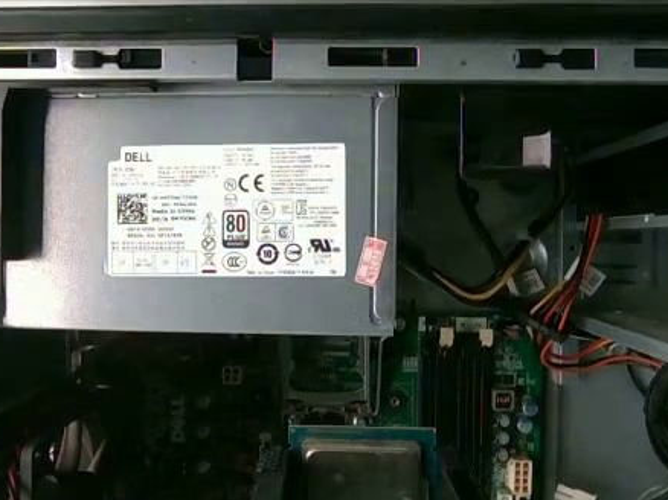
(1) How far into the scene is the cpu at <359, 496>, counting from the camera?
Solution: Its depth is about 15.3 centimetres.
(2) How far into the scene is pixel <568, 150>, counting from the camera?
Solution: Its depth is about 33.1 centimetres.
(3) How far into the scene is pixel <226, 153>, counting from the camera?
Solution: Its depth is about 19.4 centimetres.
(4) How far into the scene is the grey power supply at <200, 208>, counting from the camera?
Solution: Its depth is about 19.4 centimetres.
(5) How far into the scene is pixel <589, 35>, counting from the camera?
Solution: Its depth is about 18.1 centimetres.
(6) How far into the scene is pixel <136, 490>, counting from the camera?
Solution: Its depth is about 33.6 centimetres.
